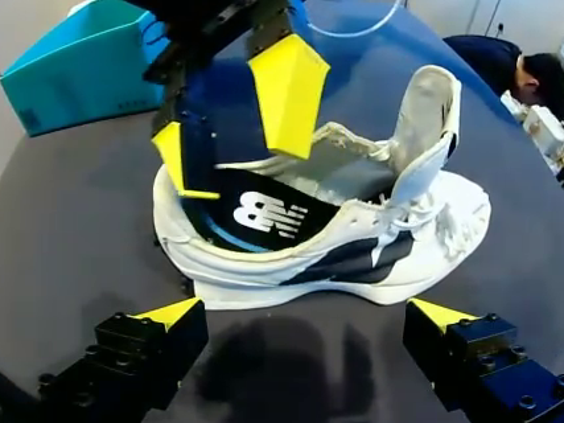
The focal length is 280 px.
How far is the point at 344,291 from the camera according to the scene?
0.750 feet

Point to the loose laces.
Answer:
(458, 234)

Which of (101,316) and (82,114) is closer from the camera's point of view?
(101,316)

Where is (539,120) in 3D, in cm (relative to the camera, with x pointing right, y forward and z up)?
(197.7, 138.1, 68.1)

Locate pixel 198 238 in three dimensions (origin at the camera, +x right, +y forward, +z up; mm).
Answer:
(-47, 154, -16)

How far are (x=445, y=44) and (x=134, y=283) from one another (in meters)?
0.839

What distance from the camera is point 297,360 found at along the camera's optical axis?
0.650ft

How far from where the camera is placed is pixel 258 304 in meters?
0.215

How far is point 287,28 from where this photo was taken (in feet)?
0.275

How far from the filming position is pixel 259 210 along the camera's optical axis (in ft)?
0.575

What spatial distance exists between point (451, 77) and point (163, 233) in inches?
7.17

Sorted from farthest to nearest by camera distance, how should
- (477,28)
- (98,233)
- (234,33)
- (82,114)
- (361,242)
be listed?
(477,28), (82,114), (98,233), (361,242), (234,33)

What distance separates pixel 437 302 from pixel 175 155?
0.241 meters

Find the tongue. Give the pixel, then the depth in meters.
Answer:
(429, 116), 0.136 meters

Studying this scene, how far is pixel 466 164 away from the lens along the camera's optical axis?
12.31 inches

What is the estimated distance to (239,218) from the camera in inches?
6.52

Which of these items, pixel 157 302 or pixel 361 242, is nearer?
pixel 361 242

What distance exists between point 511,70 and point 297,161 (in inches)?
40.71

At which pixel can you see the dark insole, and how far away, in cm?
(272,220), 17.6 cm

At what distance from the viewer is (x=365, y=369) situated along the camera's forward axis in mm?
192
